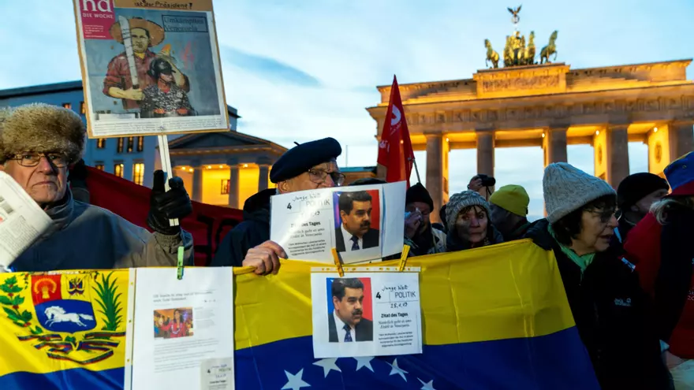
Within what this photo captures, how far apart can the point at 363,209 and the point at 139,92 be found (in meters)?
1.12

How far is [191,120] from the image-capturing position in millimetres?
2242

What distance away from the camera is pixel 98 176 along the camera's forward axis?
572 cm

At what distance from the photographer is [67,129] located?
2.19 metres

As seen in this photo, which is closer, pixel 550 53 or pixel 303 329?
pixel 303 329

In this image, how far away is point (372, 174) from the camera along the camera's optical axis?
93.2ft

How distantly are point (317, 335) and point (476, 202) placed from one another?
7.34 feet

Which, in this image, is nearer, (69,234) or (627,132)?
(69,234)

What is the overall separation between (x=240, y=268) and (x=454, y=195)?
8.43ft

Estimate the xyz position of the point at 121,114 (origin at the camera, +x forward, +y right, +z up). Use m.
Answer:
(2.16, -0.98, 0.35)

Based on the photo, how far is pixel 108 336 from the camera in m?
1.85

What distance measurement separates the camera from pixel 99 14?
218 cm

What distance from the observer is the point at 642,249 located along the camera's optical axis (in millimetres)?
2924

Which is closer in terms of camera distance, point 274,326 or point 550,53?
point 274,326

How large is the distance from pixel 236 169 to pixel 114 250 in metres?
40.2

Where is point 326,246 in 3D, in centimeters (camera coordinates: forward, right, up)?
(209, -9, -22)

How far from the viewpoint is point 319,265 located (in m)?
2.12

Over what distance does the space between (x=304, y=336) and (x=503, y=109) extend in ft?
121

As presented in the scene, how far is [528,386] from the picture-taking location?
7.78 feet

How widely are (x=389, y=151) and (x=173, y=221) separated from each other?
535 centimetres

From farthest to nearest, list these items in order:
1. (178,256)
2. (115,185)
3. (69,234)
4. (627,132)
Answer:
(627,132) → (115,185) → (69,234) → (178,256)

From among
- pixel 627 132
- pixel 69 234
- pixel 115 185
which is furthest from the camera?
pixel 627 132

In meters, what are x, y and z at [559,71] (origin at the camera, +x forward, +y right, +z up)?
(35.72, 15.23, 8.87)
